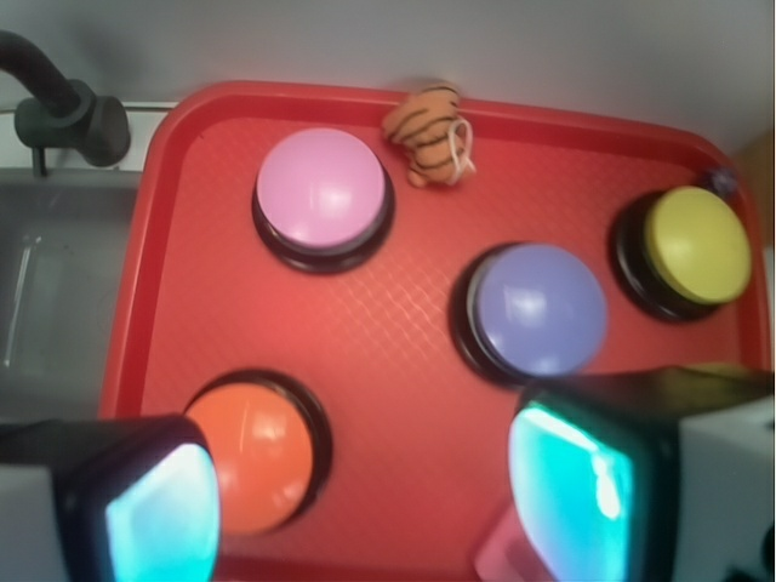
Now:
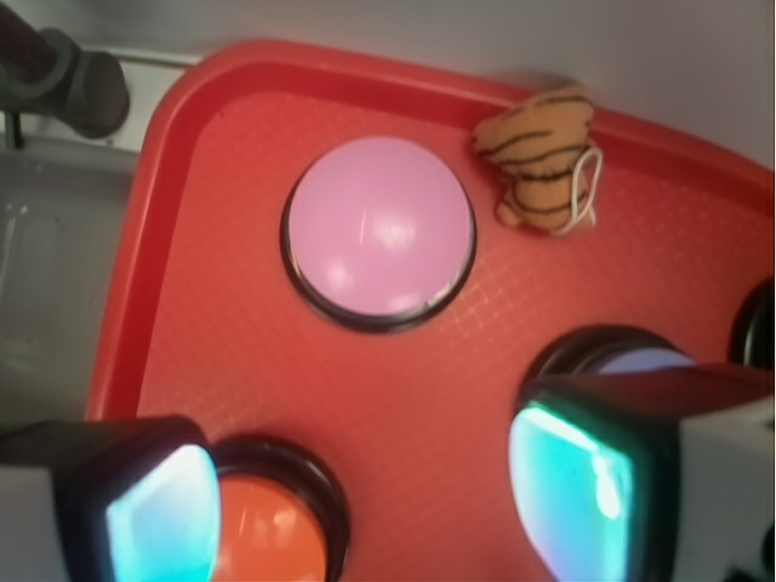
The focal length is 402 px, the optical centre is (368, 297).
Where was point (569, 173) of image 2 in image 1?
[446, 136]
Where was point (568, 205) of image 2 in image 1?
[450, 158]
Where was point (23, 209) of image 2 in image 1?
[38, 239]
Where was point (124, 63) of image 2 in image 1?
[125, 109]
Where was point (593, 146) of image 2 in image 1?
[461, 118]
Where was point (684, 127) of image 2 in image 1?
[530, 101]
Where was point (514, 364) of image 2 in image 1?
[440, 284]
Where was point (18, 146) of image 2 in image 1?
[43, 174]
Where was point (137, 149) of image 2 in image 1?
[139, 169]
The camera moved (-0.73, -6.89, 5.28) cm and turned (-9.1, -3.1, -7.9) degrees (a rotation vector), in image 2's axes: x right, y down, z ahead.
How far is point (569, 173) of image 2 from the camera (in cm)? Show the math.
Same point in image 1: (446, 136)
Lens distortion: small
With the camera's turn undone = (446, 136) rotated by (9.1, 3.1, 7.9) degrees = (504, 69)
Disparity in y = 69 - 173 = -104 px
Pixels from centre = 69 - 297 = -228 px
Depth = (focal length * move down - pixels from centre * move ahead) / disparity = (402 * (-6.89) - (-228) * 5.28) / (-104) = (-2769.78 - (-1203.84)) / (-104) = -1565.94 / (-104) = 15.1 cm
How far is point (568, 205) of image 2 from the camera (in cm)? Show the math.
Same point in image 1: (450, 158)
Lens distortion: small
With the camera's turn undone = (450, 158) rotated by (9.1, 3.1, 7.9) degrees = (504, 95)
Disparity in y = 95 - 205 = -110 px
Pixels from centre = 95 - 297 = -202 px
Depth = (focal length * move down - pixels from centre * move ahead) / disparity = (402 * (-6.89) - (-202) * 5.28) / (-110) = (-2769.78 - (-1066.56)) / (-110) = -1703.22 / (-110) = 15.5 cm
